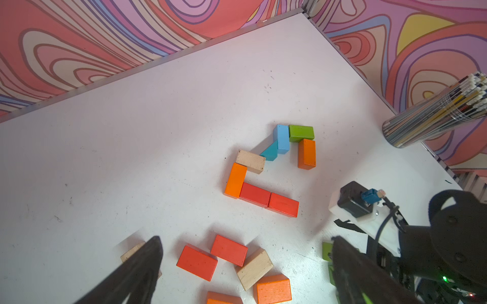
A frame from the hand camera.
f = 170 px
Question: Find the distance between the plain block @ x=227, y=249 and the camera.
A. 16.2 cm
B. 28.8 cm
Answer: B.

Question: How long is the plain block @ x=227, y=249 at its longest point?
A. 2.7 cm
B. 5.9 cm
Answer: B.

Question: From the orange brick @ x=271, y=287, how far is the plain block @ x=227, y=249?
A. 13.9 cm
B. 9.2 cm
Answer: B.

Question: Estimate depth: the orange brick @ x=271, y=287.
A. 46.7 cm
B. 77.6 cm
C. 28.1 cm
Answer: C.

